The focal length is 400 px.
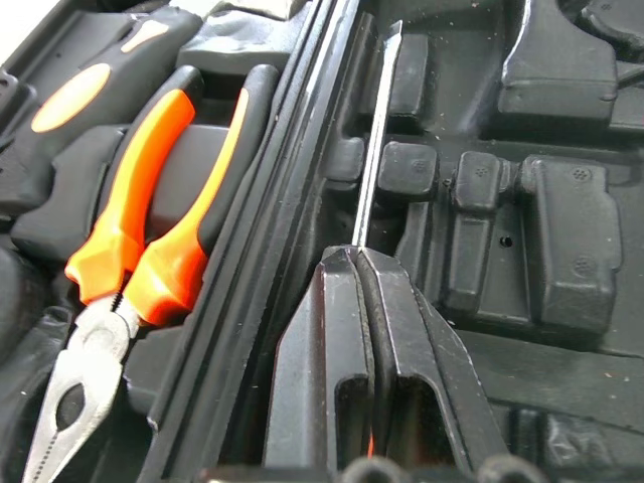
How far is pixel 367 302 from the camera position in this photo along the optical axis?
0.242 ft

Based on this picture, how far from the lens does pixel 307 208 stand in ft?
0.409

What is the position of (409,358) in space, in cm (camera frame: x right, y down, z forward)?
(1.4, 1.8, 6.2)

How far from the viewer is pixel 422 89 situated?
15.0cm

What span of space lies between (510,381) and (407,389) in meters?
0.066

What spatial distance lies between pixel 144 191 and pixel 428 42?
0.413 feet

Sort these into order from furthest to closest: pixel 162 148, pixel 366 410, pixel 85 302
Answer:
pixel 162 148 → pixel 85 302 → pixel 366 410

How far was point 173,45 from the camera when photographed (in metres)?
0.175

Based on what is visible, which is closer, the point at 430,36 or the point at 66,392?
the point at 66,392

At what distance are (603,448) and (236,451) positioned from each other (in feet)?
0.280

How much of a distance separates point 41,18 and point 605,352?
268mm

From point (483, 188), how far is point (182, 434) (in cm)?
10.6

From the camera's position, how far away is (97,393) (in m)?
0.109

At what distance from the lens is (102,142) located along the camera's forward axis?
153mm

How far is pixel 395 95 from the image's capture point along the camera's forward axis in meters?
0.151

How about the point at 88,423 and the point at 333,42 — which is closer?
the point at 88,423

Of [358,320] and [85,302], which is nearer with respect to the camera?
[358,320]

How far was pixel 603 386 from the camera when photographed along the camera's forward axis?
106mm

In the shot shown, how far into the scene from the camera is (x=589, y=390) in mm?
106

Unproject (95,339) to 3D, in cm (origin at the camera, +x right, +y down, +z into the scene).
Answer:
(-6.6, 2.9, 11.6)

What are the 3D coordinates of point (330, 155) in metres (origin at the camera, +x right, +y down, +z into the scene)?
(0.003, -0.029, 0.135)

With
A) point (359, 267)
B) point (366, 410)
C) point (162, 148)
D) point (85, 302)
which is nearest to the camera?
point (366, 410)

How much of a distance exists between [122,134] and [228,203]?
0.062 m
